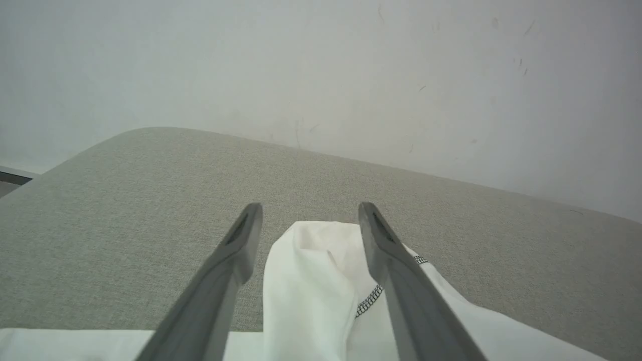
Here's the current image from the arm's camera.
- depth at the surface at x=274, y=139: 23.0 inches
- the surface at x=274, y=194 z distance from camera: 11.2 inches
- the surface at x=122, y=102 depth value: 22.4 inches
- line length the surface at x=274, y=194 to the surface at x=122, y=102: 21.2 inches
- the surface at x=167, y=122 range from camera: 23.0 inches
